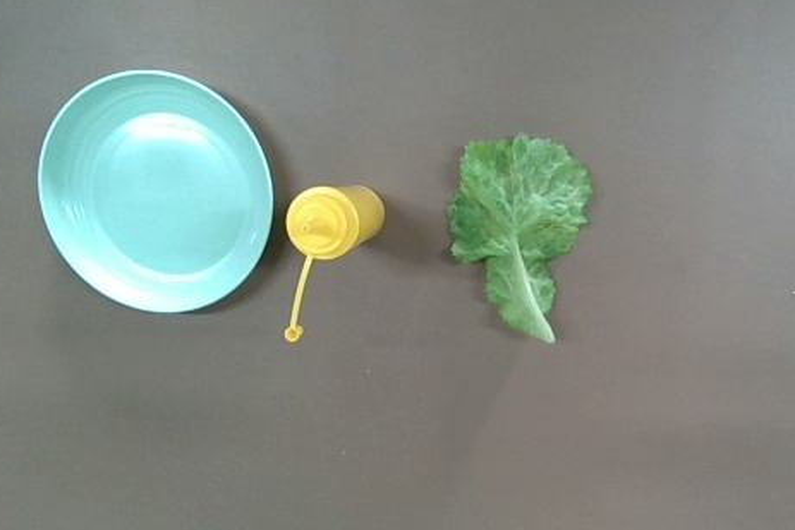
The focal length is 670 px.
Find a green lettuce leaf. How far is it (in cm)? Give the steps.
Position in the image: (521, 199)
Opposite edges: (493, 302), (537, 138)
Size in pixels = √((537 - 493)² + (302 - 138)²) = 170 px
Physical size ≈ 14.0 cm
Depth = focal length · physical size / size in pixels = 670 · 14.0 / 170 = 55.2 cm
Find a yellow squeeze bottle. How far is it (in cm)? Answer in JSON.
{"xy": [328, 220], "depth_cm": 42.1}
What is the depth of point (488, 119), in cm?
55.2
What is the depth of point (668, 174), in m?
0.556
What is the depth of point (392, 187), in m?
0.567
